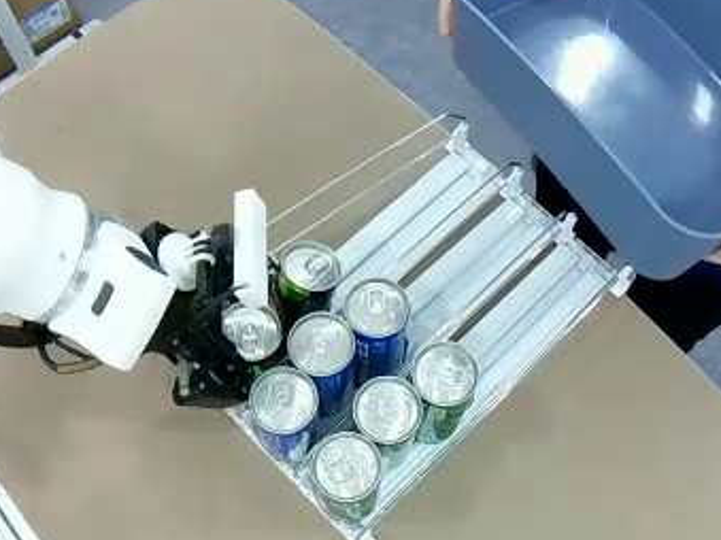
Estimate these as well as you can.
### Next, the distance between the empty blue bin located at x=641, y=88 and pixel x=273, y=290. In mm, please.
Close to 344 millimeters.

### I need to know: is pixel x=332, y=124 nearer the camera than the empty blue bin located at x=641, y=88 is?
No

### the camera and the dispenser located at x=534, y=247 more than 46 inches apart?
No

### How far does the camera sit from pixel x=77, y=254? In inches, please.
I'd estimate 17.6 inches.

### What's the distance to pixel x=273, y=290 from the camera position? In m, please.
Pixel x=273, y=290 sits about 0.618 meters away.

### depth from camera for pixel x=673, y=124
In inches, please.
22.6 inches.

